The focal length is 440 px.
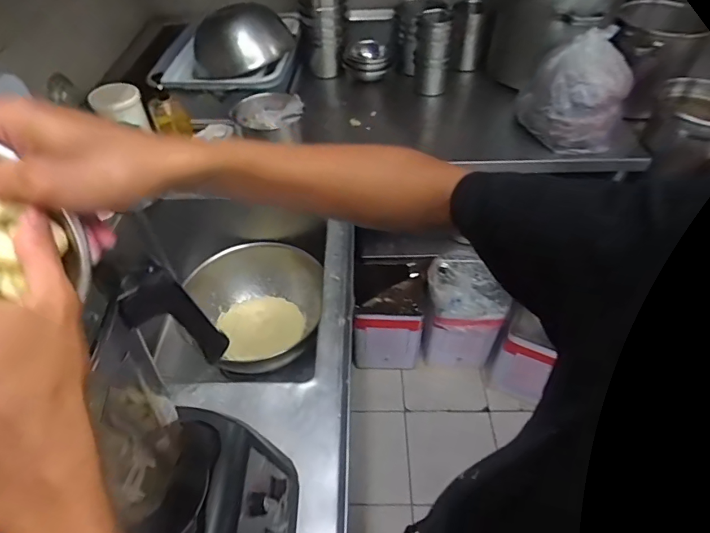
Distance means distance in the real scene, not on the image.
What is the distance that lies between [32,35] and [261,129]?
3.092 ft

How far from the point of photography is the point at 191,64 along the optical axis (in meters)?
1.26

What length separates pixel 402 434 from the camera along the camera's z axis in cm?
155.7

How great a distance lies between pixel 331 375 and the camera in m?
0.80

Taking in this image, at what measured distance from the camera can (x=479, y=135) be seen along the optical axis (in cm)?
132.7

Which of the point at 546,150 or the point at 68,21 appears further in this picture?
the point at 68,21

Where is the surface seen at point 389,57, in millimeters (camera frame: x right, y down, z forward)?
(112, -676, 1433)

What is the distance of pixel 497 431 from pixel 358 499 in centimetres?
53.6

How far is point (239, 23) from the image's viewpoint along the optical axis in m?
1.22

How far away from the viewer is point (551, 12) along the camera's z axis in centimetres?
116.5

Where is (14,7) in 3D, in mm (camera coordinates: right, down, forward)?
(-1030, -784, 1328)

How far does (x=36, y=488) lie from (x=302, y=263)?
1.03 meters

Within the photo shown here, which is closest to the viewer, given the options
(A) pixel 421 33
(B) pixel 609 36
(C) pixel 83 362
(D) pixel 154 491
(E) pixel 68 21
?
(C) pixel 83 362

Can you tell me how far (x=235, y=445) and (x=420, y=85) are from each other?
121.6 cm

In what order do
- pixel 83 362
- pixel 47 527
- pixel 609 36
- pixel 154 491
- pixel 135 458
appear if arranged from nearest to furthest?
pixel 47 527 < pixel 83 362 < pixel 135 458 < pixel 154 491 < pixel 609 36

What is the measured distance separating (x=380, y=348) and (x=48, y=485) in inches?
56.37

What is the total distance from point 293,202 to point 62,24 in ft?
5.12

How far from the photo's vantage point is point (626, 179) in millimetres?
1188

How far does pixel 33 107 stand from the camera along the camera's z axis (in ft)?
0.79

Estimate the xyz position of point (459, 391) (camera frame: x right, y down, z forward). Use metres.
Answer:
(0.386, 0.462, 1.644)

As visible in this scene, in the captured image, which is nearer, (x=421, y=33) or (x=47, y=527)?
(x=47, y=527)

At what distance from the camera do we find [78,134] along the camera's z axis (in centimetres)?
24.6

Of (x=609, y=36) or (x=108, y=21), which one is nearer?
(x=609, y=36)
